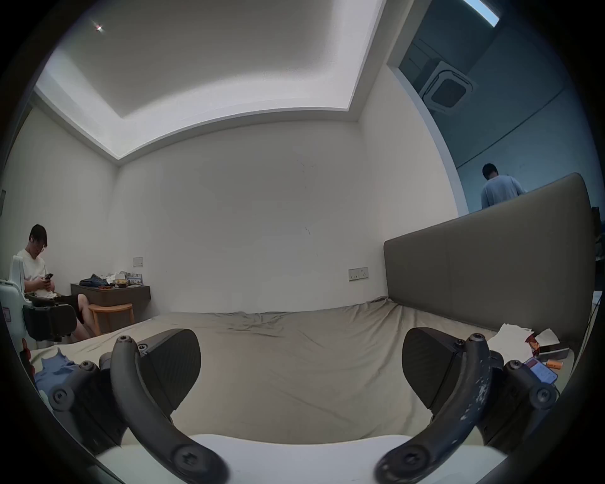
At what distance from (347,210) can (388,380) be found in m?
1.311

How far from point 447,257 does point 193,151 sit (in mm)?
2343

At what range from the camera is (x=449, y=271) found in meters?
0.665

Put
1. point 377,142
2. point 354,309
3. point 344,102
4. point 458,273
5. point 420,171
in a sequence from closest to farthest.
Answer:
point 458,273 < point 420,171 < point 354,309 < point 377,142 < point 344,102

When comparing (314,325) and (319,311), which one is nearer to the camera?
(314,325)

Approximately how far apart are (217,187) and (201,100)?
1.199m

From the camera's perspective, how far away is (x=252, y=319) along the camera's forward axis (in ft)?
3.860

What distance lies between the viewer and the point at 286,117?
5.147 feet

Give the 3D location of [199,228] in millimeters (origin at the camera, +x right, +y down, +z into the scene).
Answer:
(-923, -122, 1438)

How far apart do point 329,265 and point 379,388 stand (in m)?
1.093

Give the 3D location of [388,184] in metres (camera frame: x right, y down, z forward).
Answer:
(0.698, -0.468, 1.298)

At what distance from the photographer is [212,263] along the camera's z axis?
140.2 centimetres

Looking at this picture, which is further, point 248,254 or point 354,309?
point 248,254

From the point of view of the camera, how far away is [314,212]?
1.486 m

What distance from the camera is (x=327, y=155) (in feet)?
5.138

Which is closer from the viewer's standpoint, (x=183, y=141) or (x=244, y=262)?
(x=244, y=262)

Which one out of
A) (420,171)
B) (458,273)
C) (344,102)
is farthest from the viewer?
(344,102)

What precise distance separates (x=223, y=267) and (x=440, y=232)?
153.8 centimetres

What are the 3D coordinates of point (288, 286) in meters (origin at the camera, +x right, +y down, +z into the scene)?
(-0.113, 0.356, 1.401)

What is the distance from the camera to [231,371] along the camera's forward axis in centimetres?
50.6

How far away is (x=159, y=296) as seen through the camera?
1.330 m

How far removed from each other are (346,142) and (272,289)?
1565 mm

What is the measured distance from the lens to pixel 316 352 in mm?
656
